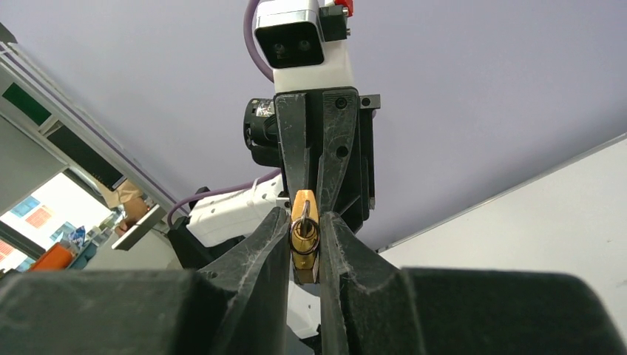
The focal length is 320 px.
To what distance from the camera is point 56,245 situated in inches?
83.44

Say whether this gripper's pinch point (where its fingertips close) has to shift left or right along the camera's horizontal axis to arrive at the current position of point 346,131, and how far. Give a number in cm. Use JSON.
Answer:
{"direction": "right", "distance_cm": 2.6}

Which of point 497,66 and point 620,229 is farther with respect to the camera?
point 497,66

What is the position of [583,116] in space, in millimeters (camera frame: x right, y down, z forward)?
(569, -124, 657)

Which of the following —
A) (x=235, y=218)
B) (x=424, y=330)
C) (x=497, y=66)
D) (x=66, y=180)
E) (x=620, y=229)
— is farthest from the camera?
(x=66, y=180)

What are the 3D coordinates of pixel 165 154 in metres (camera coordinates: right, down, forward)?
(-0.336, -0.048, 0.733)

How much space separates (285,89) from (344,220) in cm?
10.5

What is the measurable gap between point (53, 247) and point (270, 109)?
8.235 feet

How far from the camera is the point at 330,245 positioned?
98 millimetres

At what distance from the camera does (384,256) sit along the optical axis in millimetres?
795

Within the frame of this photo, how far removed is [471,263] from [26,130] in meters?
3.12

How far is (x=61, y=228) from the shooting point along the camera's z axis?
2.41m

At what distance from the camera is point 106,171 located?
0.84m

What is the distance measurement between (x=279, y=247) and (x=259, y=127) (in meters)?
0.23

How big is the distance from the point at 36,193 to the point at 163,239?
38.54 inches

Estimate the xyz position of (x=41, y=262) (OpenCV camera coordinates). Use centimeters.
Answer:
(-170.7, 54.7, 199.8)

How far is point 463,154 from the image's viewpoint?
2.337 ft

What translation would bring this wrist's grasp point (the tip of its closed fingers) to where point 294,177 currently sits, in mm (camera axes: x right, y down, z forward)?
(-8, -17, 59)

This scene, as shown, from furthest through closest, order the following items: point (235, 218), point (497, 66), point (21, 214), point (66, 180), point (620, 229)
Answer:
point (66, 180), point (21, 214), point (497, 66), point (620, 229), point (235, 218)

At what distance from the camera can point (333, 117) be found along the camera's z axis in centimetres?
21.1

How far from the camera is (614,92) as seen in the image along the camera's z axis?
62.8 centimetres

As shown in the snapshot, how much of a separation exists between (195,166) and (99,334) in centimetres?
76.1

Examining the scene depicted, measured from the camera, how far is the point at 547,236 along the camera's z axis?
58.3cm

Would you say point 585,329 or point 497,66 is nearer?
point 585,329

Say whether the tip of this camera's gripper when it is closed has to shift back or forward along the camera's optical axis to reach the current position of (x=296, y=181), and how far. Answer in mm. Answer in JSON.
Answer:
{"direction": "forward", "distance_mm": 57}

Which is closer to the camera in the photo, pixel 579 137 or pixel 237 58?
pixel 237 58

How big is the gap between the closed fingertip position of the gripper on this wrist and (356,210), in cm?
9.3
